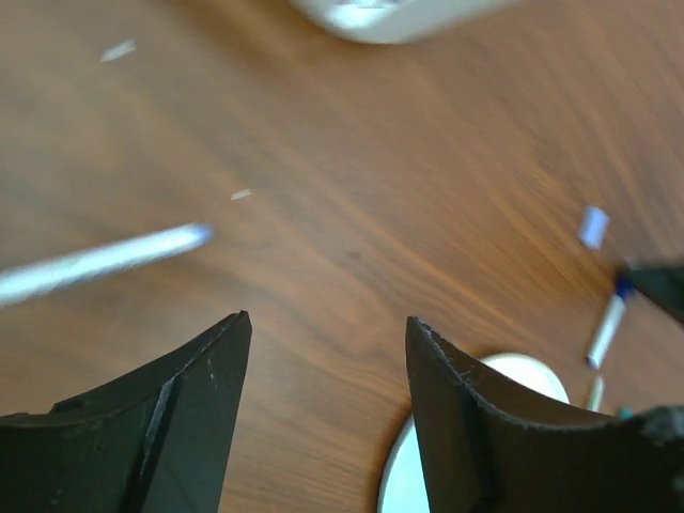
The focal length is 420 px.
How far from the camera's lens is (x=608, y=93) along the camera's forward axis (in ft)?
1.19

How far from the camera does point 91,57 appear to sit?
191 millimetres

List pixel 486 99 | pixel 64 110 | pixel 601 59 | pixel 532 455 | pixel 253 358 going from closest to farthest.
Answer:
pixel 532 455 < pixel 64 110 < pixel 253 358 < pixel 486 99 < pixel 601 59

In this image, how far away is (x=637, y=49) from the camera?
37.4 centimetres

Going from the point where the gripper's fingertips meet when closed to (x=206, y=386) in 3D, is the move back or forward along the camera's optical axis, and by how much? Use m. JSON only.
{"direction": "back", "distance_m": 0.046}

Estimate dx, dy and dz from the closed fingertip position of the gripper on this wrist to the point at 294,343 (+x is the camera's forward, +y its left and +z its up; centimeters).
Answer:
(11.1, 2.6, -2.7)

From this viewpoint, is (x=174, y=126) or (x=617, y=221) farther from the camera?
(x=617, y=221)

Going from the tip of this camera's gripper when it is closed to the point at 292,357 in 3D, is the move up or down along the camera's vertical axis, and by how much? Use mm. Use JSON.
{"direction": "down", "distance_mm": 36}

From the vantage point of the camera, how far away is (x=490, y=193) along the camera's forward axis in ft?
1.04

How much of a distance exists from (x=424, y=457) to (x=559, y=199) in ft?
1.01

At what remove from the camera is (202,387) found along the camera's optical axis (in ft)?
0.33

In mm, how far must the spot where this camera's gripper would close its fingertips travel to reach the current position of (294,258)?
109

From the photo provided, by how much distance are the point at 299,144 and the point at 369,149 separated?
0.153 feet

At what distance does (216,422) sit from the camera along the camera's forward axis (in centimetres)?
11.2

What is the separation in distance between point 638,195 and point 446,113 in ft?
0.82

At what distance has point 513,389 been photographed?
0.09 metres

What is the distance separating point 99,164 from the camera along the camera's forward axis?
19.9 cm

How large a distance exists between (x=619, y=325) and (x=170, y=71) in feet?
1.49

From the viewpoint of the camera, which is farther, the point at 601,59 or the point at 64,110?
the point at 601,59

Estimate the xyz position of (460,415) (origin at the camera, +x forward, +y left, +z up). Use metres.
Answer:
(0.080, -0.021, -0.030)

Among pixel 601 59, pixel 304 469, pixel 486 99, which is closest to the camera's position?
pixel 304 469

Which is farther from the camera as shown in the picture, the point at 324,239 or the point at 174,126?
the point at 324,239

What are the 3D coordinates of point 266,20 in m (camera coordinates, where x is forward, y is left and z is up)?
(0.224, 0.045, 0.130)

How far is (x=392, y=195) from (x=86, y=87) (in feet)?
0.58

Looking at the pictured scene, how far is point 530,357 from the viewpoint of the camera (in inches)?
14.36

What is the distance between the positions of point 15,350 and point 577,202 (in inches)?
16.08

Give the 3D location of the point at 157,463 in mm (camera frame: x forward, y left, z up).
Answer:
(76, 35, -38)
